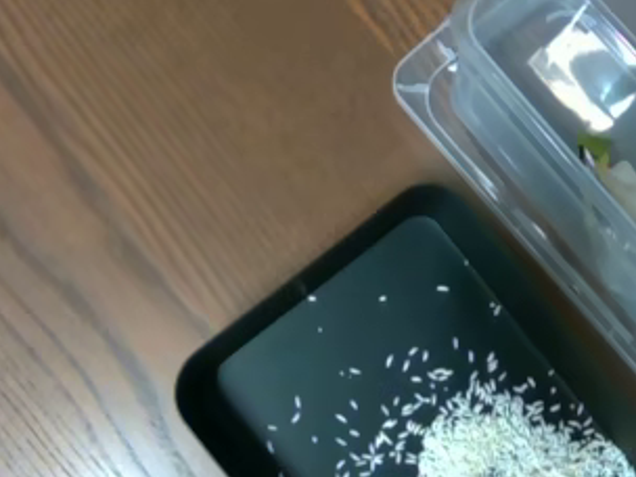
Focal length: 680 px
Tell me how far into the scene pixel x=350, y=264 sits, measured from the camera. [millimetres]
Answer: It's roughly 397mm from the lens.
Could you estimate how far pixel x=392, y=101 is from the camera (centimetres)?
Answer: Looks like 41.8cm.
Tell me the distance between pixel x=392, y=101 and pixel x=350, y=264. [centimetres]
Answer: About 10.4cm, straight-line.
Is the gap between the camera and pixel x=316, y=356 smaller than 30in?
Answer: yes
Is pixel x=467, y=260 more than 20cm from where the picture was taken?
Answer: yes
